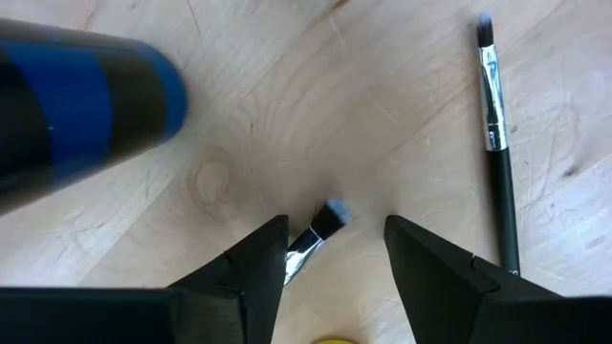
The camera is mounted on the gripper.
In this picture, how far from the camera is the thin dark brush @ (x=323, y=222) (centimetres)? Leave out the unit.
10.5
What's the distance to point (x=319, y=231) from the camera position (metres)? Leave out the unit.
0.106
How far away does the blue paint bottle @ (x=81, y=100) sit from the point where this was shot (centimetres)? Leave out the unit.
5.5
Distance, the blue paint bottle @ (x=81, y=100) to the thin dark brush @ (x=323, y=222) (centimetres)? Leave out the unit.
7.4
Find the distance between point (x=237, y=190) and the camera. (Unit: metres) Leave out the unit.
0.104
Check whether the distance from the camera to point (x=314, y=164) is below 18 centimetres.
yes
